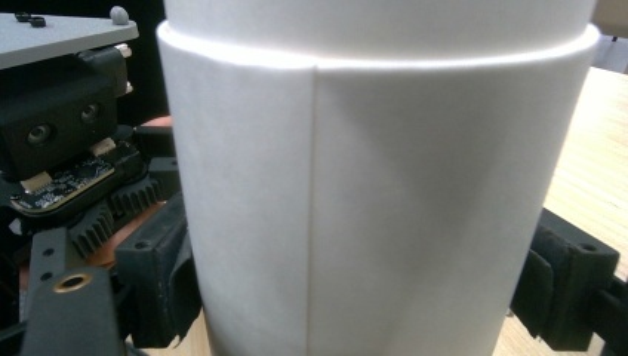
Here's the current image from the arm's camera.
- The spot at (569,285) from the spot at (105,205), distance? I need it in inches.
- Somewhere around 6.1 inches.
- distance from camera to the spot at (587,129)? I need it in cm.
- Looks like 32.1 centimetres.
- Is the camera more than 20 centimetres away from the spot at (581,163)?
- yes
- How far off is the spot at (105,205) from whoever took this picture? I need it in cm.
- 13.2 centimetres from the camera.
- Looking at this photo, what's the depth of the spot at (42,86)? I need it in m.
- Depth: 0.111 metres.
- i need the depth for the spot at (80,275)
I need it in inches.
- That's 2.5 inches.
